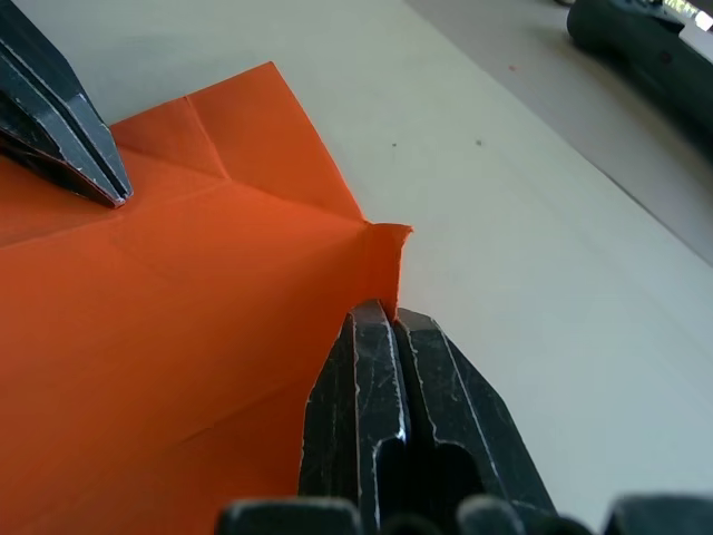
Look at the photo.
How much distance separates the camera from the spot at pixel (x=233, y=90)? ~6.7 inches
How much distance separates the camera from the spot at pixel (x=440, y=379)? ~2.6 inches
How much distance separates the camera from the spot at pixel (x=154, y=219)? ~5.3 inches
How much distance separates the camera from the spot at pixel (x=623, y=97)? ~11.6 inches
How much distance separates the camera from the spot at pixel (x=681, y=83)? ~10.6 inches
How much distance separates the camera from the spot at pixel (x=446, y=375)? ~2.7 inches
